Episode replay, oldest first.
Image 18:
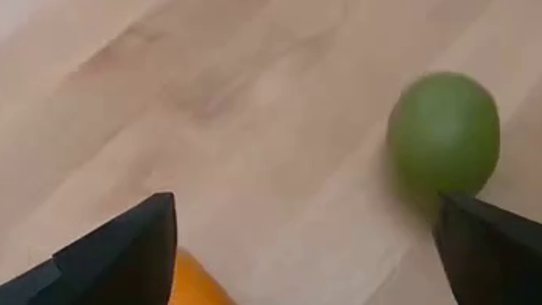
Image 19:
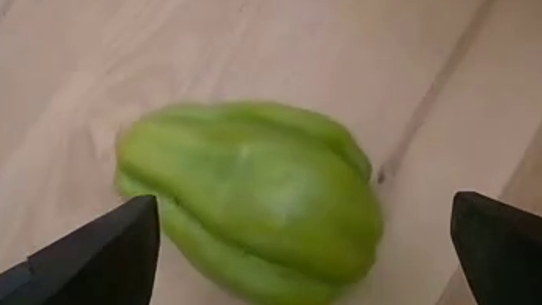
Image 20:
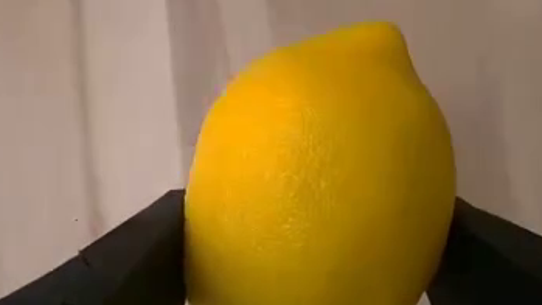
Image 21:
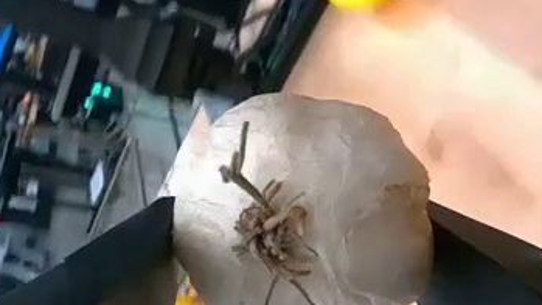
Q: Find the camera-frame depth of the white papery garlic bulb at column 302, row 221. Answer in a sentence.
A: The distance between the camera and the white papery garlic bulb at column 302, row 221 comes out to 77 millimeters.
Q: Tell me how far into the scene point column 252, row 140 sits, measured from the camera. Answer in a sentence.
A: The image puts point column 252, row 140 at a depth of 82 millimeters.
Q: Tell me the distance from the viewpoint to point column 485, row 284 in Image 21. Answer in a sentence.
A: The camera is separated from point column 485, row 284 in Image 21 by 80 millimeters.
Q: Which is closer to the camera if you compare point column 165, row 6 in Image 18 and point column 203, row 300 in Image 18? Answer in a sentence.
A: Of point column 165, row 6 in Image 18 and point column 203, row 300 in Image 18, the camera is closer to point column 203, row 300 in Image 18.
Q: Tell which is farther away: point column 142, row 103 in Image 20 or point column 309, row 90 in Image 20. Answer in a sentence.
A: In terms of distance to the camera, between point column 142, row 103 in Image 20 and point column 309, row 90 in Image 20 the larger belongs to point column 142, row 103 in Image 20.
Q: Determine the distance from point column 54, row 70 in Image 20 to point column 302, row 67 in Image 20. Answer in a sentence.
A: Point column 54, row 70 in Image 20 and point column 302, row 67 in Image 20 sit about 186 millimeters from each other.
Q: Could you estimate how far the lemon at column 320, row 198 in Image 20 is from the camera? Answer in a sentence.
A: Seen from the camera, the lemon at column 320, row 198 in Image 20 lies at a depth of 78 millimeters.
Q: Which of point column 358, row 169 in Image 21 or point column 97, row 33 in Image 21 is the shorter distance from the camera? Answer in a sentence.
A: Checking point column 358, row 169 in Image 21 against point column 97, row 33 in Image 21, the one with less depth is point column 358, row 169 in Image 21.
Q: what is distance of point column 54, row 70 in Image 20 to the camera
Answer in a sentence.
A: Measured from the camera, point column 54, row 70 in Image 20 is 234 millimeters away.
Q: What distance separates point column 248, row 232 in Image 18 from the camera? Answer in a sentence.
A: The camera sees point column 248, row 232 in Image 18 at a depth of 227 millimeters.
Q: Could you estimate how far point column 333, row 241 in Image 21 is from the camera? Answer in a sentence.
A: Point column 333, row 241 in Image 21 lies at roughly 77 millimeters from the camera.
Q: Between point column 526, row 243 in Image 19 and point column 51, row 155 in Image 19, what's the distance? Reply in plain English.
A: Straight-line distance, point column 526, row 243 in Image 19 to point column 51, row 155 in Image 19: 196 millimeters.
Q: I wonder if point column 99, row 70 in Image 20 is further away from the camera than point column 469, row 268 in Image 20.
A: Yes
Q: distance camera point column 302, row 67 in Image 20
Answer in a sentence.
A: The z-distance from the camera to point column 302, row 67 in Image 20 is 84 millimeters.
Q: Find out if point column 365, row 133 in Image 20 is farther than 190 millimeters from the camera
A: No
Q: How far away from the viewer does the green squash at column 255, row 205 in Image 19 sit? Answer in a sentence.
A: The camera depth at the green squash at column 255, row 205 in Image 19 is 165 millimeters.
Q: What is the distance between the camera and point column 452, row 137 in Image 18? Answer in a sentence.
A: The estimated depth of point column 452, row 137 in Image 18 from the camera is 201 millimeters.
